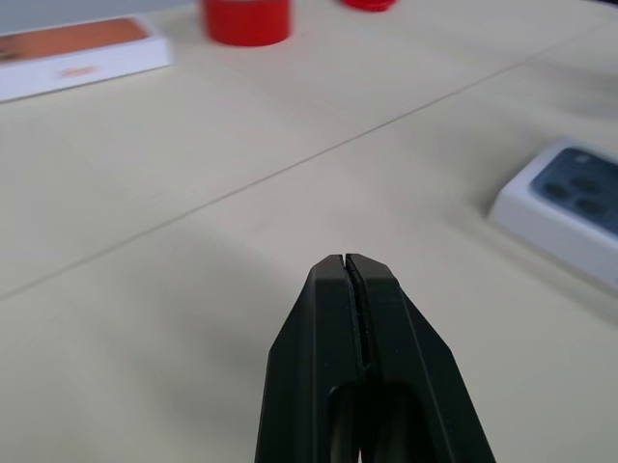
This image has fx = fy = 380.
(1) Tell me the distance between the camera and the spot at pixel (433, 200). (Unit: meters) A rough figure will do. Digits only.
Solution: 0.25
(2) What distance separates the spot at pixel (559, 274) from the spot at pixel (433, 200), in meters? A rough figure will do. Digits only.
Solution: 0.08
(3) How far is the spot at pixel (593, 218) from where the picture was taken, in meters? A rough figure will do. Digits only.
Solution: 0.20
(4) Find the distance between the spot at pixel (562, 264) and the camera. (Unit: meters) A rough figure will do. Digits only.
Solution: 0.21
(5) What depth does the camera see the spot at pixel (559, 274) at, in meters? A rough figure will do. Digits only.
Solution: 0.21
